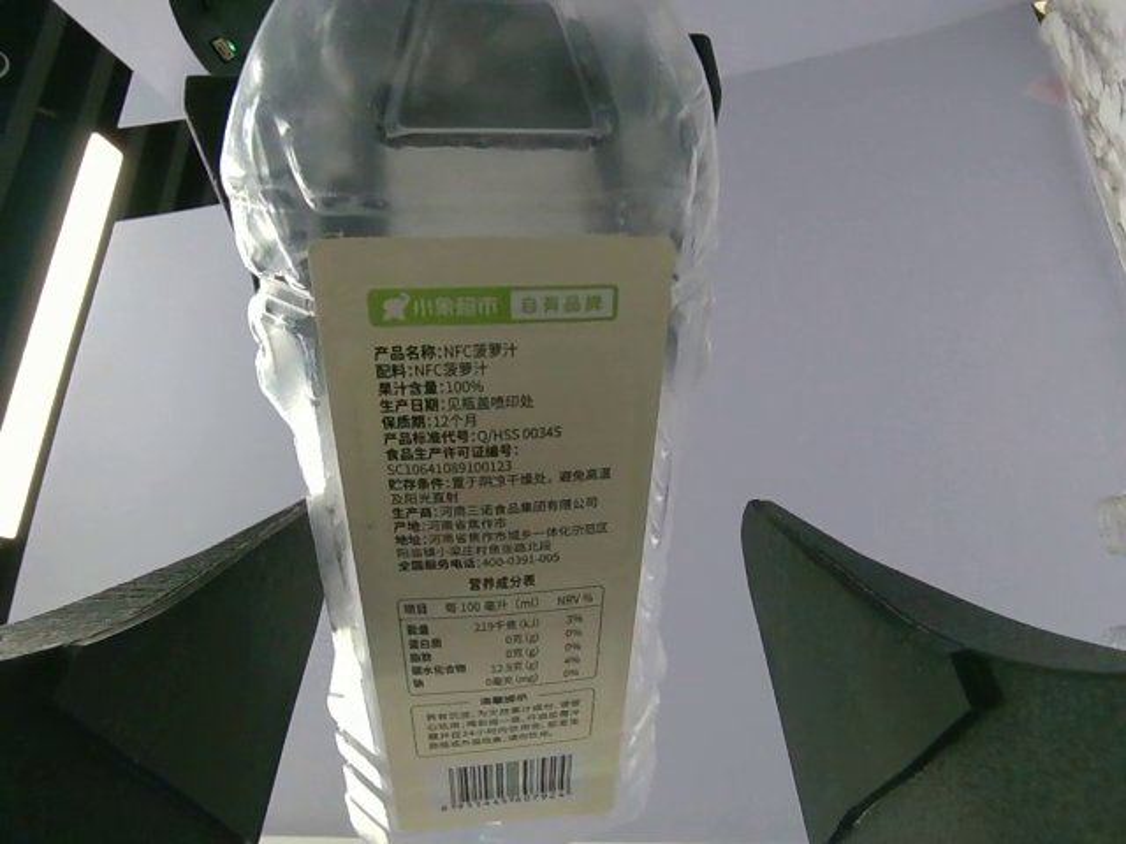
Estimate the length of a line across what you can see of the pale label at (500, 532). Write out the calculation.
Real size ≈ 5.0 cm
Opposite edges: (353, 534), (645, 532)
Size in pixels = √((645 - 353)² + (534 - 532)²) = 292 px
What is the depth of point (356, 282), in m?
0.09
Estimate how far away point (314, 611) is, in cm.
13.9
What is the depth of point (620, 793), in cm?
16.5
